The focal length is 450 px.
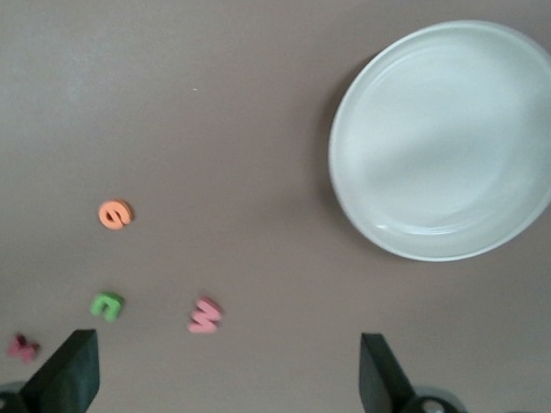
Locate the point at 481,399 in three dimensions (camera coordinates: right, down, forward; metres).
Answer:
(0.210, 0.197, 0.472)

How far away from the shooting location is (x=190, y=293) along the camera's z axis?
0.426m

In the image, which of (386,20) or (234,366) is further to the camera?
(234,366)

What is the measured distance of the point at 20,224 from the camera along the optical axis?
399 mm

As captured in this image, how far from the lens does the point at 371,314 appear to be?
438mm

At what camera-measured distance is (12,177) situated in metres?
0.385

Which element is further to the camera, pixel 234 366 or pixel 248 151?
pixel 234 366

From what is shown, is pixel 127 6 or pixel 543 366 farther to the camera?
pixel 543 366

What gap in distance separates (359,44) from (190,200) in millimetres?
196

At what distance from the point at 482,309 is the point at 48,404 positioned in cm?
41.6

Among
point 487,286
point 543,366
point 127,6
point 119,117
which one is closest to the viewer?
point 127,6

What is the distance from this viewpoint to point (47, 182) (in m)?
0.388

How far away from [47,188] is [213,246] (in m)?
0.157

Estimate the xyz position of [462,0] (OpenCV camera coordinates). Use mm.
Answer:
(151, -166, 353)

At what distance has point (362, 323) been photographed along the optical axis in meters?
0.441

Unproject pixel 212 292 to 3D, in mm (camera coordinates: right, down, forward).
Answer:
(-60, 81, 426)

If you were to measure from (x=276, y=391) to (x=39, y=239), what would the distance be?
0.900 ft

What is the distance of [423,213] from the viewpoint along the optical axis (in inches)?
15.88

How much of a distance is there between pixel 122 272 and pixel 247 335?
134mm

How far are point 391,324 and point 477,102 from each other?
8.70 inches

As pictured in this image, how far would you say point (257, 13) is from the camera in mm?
351

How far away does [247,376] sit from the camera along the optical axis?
0.456 metres

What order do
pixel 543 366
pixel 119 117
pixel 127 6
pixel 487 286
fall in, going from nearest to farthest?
pixel 127 6 < pixel 119 117 < pixel 487 286 < pixel 543 366
